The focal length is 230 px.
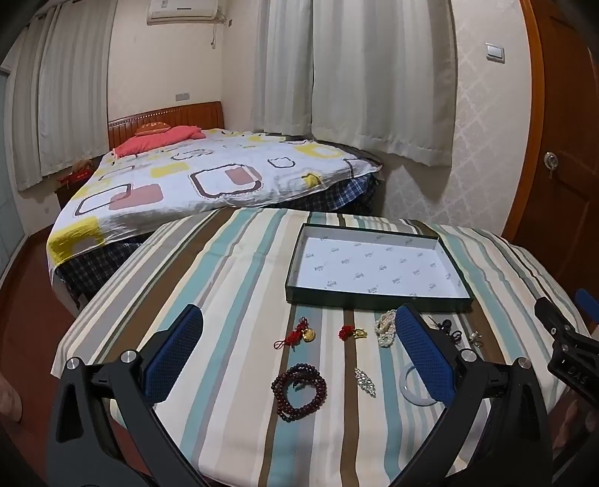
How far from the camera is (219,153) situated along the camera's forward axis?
3.720ft

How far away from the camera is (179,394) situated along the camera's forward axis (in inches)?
8.36

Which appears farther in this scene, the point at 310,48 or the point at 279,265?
the point at 310,48

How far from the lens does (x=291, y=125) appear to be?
54.62 inches

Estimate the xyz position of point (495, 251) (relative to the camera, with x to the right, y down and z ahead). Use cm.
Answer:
(56.7, 2.3, 49.7)

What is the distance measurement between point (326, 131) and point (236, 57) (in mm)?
1712

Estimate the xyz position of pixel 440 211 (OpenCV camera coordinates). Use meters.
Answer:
(0.688, -0.153, 0.978)

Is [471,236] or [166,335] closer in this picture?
[166,335]

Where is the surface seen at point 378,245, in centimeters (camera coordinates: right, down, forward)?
(18.0, 0.5, 51.0)

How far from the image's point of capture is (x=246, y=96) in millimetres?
2002

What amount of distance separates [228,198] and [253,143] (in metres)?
0.834

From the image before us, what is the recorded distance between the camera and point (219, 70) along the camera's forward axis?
2147 mm

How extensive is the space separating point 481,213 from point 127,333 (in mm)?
1249

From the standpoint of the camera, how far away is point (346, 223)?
0.589m

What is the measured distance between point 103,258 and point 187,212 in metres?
0.312

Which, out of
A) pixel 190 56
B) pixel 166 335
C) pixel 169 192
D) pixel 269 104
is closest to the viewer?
pixel 166 335

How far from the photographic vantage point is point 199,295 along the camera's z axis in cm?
36.3

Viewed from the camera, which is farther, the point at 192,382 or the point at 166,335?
the point at 192,382

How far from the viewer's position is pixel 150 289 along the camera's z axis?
0.364 m

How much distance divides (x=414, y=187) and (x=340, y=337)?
99.9cm

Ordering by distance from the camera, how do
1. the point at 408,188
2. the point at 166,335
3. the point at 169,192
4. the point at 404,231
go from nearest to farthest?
the point at 166,335 → the point at 404,231 → the point at 169,192 → the point at 408,188

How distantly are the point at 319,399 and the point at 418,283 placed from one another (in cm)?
29.2

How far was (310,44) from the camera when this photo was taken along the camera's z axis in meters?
1.068
